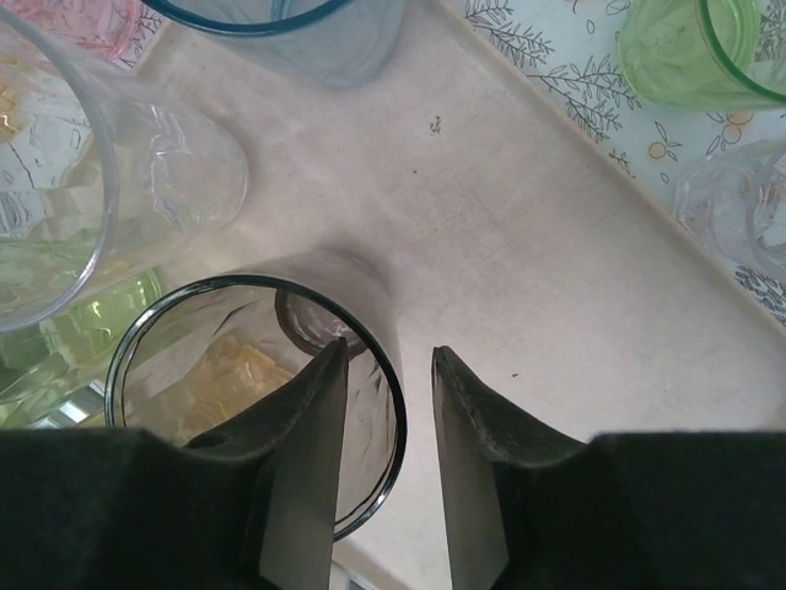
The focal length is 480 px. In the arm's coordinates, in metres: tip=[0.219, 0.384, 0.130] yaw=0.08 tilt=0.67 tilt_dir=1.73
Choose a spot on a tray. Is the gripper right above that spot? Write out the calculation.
Tray: at (522, 255)
Going straight down, the gripper lands at: (405, 286)
Offset right in the image ≈ 0.062 m
Offset up in the image ≈ 0.017 m
Image right, in the arm's axes = (cos(yaw), sin(yaw)) = (cos(0.08), sin(0.08)) = (0.997, 0.080)
Image up, in the arm's axes = (-sin(yaw), cos(yaw)) = (-0.080, 0.997)
Move = offset right × image right + offset up × image up = 0.062 × (0.997, 0.080) + 0.017 × (-0.080, 0.997) = (0.060, 0.022) m
Goal = tip + move = (0.219, 0.384) + (0.060, 0.022) = (0.279, 0.406) m
Length of the move = √(0.060² + 0.022²) = 0.064 m
Lined up (within 0.02 m)? 0.064 ≥ 0.02, so no
